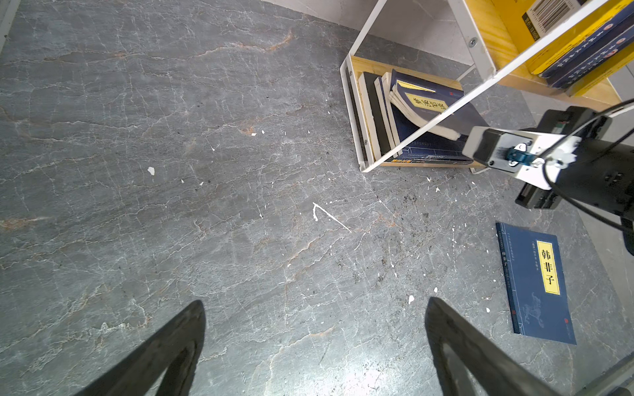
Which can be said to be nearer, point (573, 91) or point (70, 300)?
point (70, 300)

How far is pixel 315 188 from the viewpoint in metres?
0.324

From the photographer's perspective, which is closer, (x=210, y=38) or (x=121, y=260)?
(x=121, y=260)

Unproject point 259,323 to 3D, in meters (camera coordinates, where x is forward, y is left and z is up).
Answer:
(0.244, 0.063, -0.140)

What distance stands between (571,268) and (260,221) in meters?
0.693

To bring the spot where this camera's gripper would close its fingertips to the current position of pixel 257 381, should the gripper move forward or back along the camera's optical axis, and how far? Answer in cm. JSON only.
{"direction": "forward", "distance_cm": 13.5}

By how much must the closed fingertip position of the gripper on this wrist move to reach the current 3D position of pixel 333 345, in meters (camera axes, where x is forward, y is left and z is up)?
(0.171, -0.021, -0.125)

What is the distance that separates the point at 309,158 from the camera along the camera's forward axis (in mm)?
339

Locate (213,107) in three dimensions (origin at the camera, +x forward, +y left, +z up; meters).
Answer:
(0.310, 0.144, 0.105)

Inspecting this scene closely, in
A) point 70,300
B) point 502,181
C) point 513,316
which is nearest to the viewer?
point 70,300

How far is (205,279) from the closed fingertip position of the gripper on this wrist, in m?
0.194

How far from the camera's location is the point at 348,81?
1.379 ft

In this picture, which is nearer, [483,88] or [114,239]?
[483,88]

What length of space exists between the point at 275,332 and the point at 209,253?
4.35 inches

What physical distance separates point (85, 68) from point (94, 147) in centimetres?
10.1

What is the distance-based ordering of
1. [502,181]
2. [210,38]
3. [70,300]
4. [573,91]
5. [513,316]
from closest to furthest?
[70,300]
[573,91]
[210,38]
[513,316]
[502,181]

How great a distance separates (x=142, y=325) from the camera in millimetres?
212

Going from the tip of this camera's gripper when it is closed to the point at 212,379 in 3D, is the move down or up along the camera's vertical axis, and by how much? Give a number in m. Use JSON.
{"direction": "down", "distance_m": 0.125}

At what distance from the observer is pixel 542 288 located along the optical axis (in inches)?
16.49

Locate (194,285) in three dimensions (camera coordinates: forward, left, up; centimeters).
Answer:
(23.5, 13.0, -9.7)

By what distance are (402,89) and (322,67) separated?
0.162 meters

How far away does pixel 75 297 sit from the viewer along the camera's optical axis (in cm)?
20.3

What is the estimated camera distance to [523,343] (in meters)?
0.377

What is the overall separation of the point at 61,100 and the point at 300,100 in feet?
0.952

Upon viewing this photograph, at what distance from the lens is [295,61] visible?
1.293 ft

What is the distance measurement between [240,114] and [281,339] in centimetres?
27.6

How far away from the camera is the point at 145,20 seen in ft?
1.032
